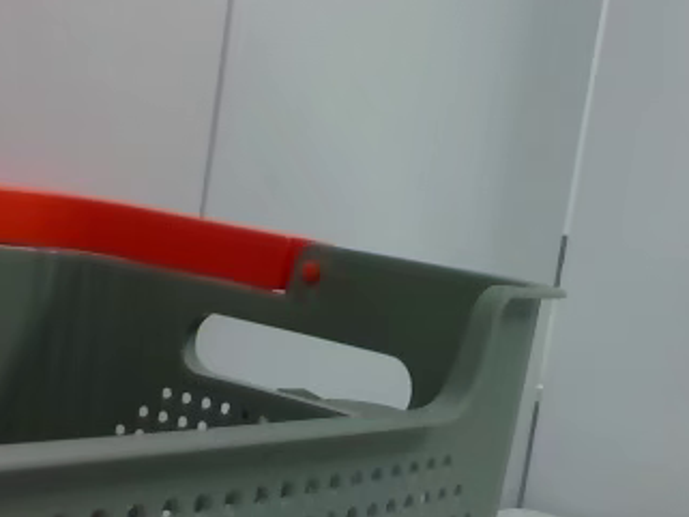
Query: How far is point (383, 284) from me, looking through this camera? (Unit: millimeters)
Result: Approximately 490mm.
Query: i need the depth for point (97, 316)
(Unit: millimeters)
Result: Estimated at 561mm.
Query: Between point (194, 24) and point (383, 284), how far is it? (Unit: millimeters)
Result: Just about 201mm.
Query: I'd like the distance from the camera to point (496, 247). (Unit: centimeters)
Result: It's about 89.4cm away.
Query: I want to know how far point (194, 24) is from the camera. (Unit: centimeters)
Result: Depth: 62.7cm.
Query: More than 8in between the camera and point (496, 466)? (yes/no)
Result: yes
